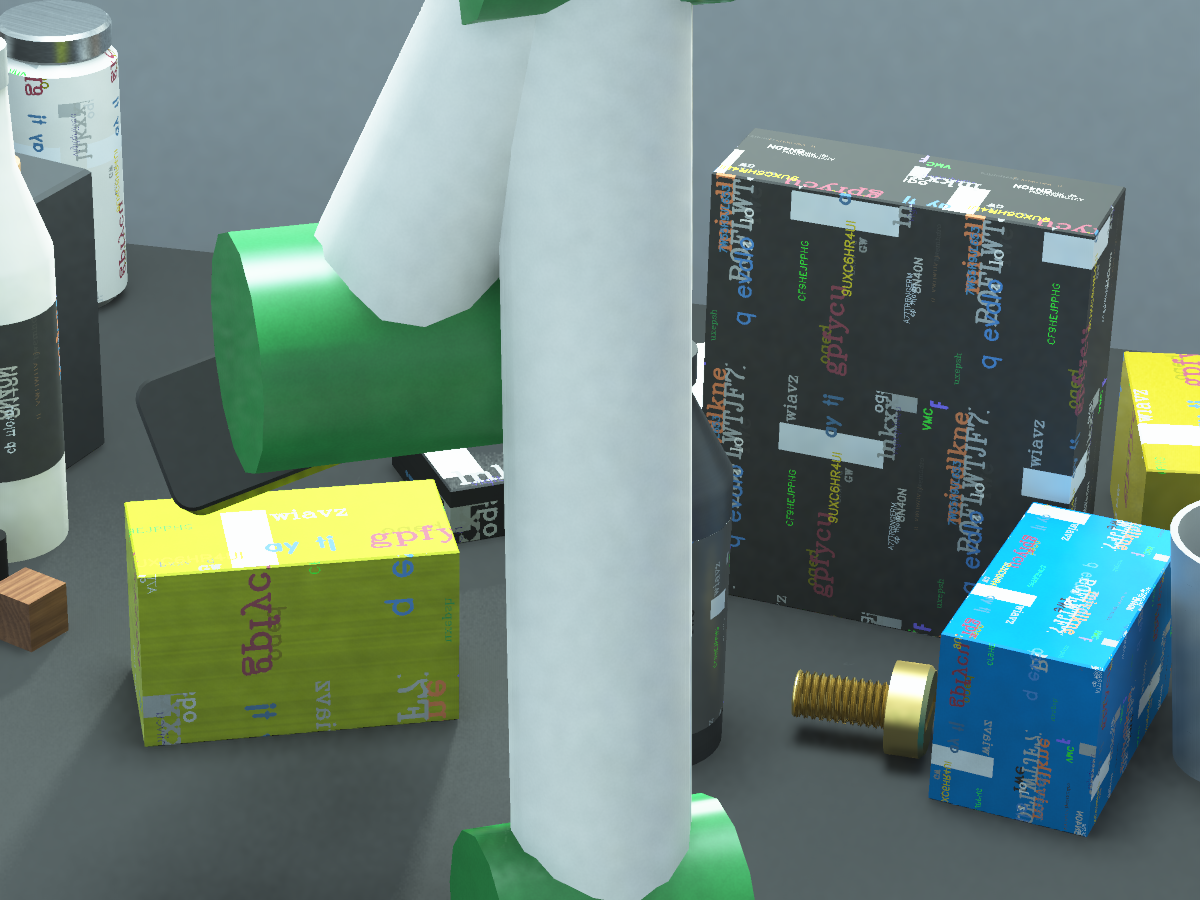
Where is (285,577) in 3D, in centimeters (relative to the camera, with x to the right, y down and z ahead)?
(-12.4, 5.0, 136.4)

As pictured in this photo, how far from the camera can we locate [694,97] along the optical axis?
2.054 meters

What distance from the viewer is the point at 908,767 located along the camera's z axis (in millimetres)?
1386

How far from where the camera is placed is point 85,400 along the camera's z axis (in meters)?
1.597

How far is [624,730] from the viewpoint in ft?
3.339

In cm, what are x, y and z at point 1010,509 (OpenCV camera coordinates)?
(17.1, 2.5, 144.0)

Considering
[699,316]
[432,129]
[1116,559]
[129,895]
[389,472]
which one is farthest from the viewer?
[699,316]

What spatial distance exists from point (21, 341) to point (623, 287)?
1.864ft

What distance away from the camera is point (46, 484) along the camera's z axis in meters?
1.515

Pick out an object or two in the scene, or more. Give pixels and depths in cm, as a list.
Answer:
- bolt [875, 704]: 138.5 cm

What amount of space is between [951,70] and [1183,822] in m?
0.755

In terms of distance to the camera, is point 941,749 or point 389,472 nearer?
point 941,749

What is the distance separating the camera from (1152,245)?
2.037 m

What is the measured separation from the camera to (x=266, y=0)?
2.082 m

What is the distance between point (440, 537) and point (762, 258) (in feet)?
0.593

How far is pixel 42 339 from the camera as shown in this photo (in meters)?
1.485

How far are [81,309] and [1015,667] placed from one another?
0.493m

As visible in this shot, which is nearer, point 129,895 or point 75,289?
point 129,895
